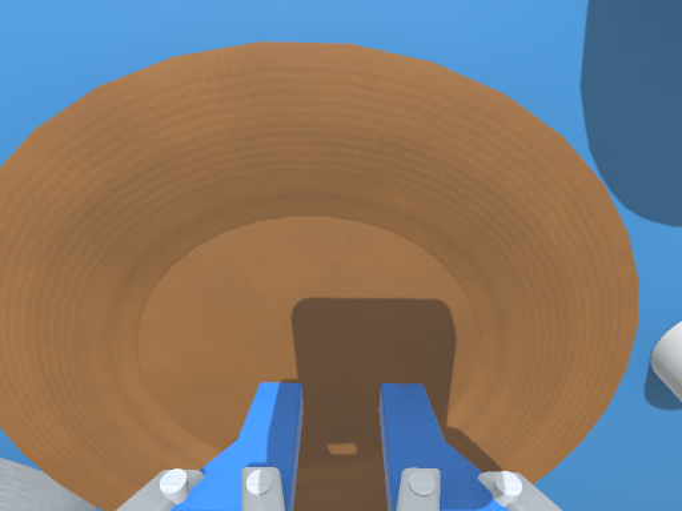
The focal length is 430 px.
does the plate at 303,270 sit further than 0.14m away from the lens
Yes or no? No
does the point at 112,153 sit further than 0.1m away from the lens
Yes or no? No
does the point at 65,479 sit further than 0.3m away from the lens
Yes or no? No
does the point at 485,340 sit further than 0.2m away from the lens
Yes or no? No
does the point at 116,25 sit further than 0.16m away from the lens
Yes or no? No
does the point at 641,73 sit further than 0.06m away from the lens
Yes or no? Yes
